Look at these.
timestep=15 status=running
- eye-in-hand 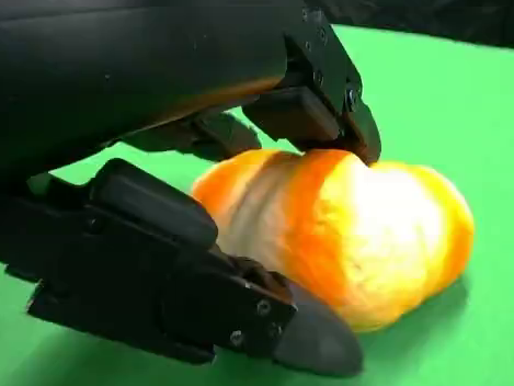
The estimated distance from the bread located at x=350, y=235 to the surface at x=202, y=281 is 0.046 metres.
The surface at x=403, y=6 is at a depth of 0.817 metres.
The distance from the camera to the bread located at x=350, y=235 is 0.115 metres.
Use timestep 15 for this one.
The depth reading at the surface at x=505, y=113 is 0.307 metres.
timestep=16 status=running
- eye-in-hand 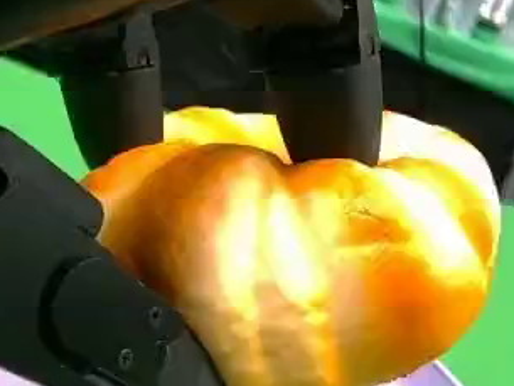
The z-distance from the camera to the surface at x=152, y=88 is 0.152 metres.
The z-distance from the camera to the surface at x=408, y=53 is 0.867 metres.
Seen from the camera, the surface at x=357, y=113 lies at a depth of 0.137 metres.
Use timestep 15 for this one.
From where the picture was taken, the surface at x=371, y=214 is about 0.119 metres away.
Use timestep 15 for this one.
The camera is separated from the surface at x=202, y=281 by 0.087 metres.
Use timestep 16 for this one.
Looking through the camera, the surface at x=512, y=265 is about 0.471 metres away.
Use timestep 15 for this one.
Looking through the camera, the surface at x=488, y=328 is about 0.141 metres away.
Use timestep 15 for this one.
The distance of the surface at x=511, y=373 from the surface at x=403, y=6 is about 0.834 metres.
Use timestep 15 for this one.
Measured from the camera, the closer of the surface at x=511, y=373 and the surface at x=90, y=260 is the surface at x=90, y=260.
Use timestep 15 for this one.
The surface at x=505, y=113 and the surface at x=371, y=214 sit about 0.251 metres from each other.
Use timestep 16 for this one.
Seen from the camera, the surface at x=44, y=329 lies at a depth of 0.092 metres.
